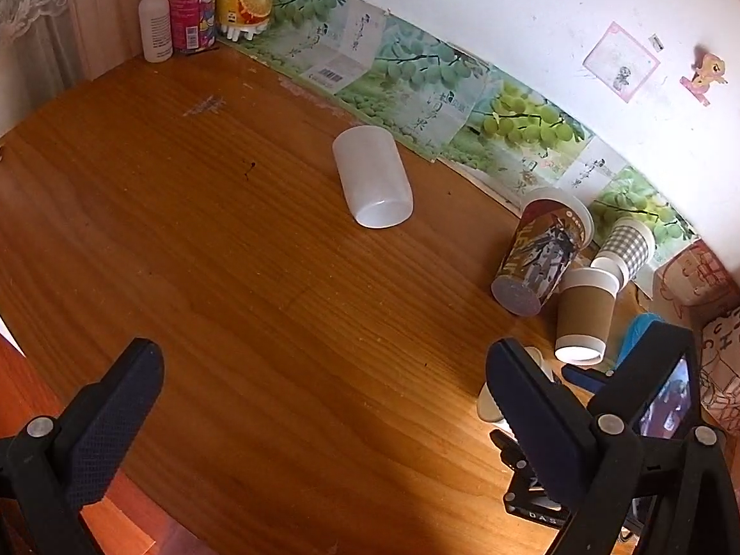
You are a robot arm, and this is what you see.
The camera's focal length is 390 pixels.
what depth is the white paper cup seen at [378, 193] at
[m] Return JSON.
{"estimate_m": 0.338}
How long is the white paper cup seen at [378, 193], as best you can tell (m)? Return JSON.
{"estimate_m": 0.101}
